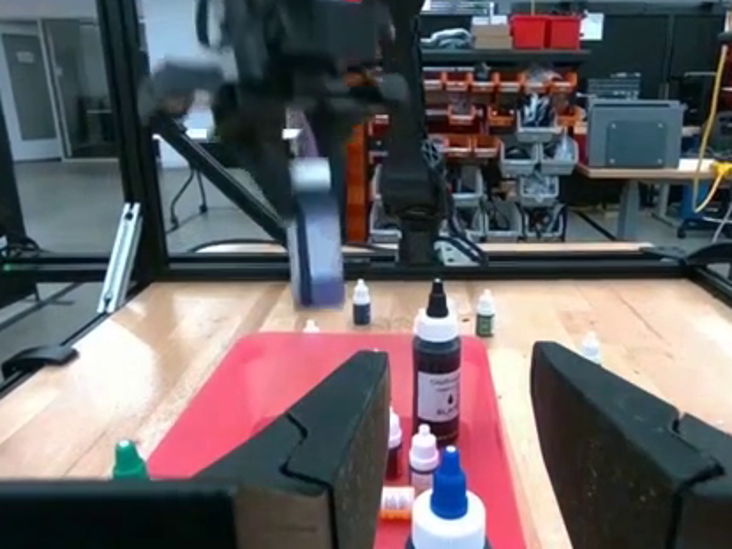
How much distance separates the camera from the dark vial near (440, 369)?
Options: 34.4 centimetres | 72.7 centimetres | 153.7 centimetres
34.4 centimetres
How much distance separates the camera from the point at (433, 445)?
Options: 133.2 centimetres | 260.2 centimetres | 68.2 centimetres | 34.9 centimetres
34.9 centimetres
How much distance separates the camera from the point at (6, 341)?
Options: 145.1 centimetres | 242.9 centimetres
242.9 centimetres
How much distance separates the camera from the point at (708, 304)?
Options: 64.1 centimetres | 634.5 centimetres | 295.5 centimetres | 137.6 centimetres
64.1 centimetres
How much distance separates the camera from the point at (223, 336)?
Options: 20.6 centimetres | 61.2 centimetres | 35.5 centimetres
61.2 centimetres
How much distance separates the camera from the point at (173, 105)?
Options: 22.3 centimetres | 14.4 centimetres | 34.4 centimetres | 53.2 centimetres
34.4 centimetres
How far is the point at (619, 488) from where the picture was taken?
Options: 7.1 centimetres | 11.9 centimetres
7.1 centimetres
